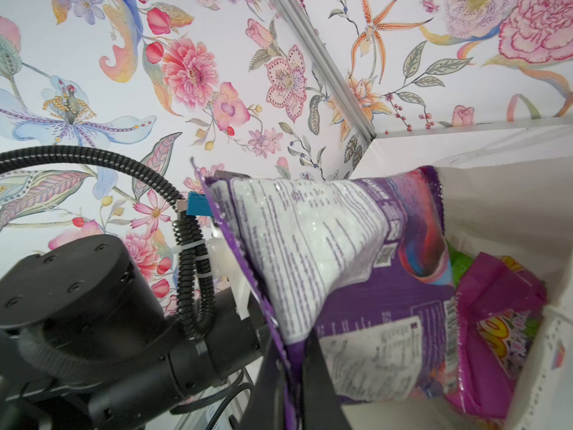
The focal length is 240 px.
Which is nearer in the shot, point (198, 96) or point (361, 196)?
point (361, 196)

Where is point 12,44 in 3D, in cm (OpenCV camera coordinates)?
(-44.8, -26.2, 38.7)

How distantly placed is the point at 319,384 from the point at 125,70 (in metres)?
0.599

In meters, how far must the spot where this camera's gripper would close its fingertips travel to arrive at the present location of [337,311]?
0.024

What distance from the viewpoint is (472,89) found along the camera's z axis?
0.499 m

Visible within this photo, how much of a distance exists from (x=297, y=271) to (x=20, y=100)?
590 millimetres

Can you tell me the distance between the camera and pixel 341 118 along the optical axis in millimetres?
751

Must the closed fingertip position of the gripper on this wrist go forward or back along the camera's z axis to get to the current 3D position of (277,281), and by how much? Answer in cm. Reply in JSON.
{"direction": "back", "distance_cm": 1.9}

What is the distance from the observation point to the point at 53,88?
1.382 feet

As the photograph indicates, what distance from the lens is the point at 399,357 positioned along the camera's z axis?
0.112 meters

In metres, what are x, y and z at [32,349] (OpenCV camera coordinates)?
(-0.107, 0.053, 0.106)

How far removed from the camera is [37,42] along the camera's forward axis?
0.400 m

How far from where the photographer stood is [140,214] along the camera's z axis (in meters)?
0.527

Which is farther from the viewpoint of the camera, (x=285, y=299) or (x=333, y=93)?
(x=333, y=93)

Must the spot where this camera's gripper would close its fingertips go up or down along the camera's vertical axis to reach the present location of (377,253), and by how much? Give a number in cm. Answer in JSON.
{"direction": "up", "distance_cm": 2.9}

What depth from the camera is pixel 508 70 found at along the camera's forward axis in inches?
17.16

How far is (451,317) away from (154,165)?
563 mm

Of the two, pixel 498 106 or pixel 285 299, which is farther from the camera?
pixel 498 106

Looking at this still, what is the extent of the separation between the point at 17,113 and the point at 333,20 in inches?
25.85

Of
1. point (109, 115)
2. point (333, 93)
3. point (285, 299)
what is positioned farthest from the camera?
point (333, 93)

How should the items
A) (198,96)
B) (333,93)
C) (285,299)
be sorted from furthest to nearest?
1. (333,93)
2. (198,96)
3. (285,299)

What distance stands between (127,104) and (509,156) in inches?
29.43

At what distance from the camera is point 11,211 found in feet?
1.403

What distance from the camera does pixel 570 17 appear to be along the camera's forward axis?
0.341 metres

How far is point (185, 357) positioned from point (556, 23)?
0.638 m

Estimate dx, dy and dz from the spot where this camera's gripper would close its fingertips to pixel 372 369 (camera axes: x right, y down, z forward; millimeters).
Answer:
(38, 19, 14)

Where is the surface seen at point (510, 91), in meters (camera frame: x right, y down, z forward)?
(0.448, -0.230, 0.460)
